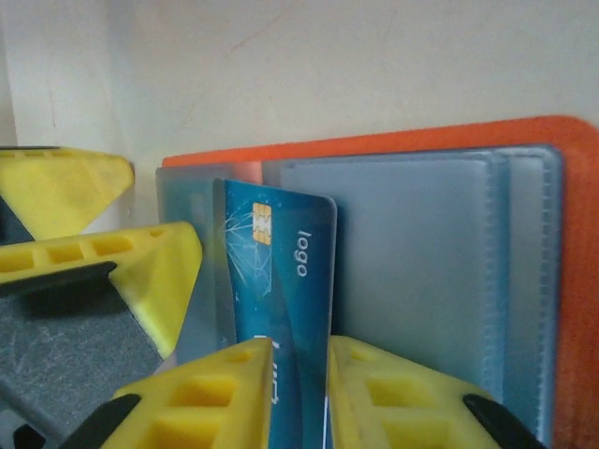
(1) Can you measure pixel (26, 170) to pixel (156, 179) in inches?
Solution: 2.5
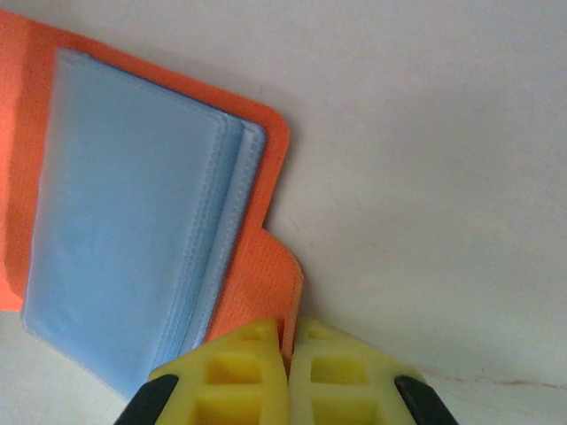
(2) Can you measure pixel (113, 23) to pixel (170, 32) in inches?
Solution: 0.8
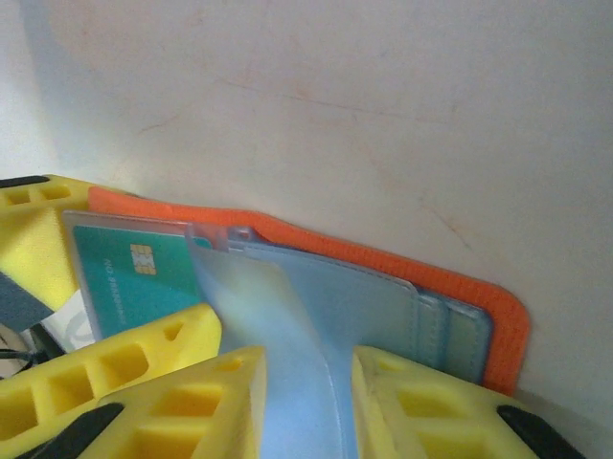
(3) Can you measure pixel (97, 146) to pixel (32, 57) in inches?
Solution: 2.5
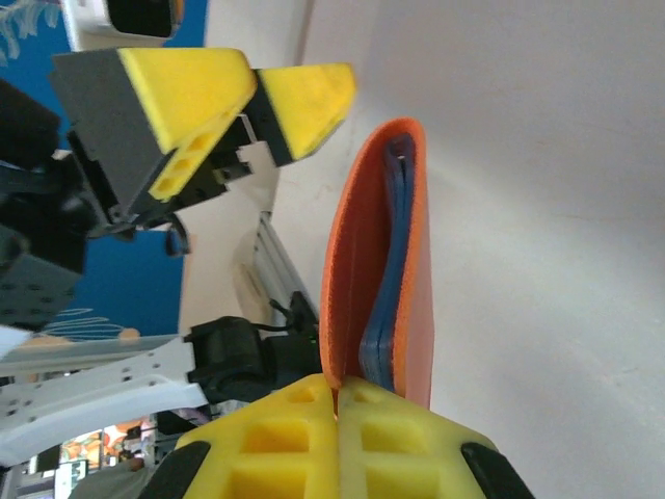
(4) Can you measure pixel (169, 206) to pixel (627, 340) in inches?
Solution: 8.9
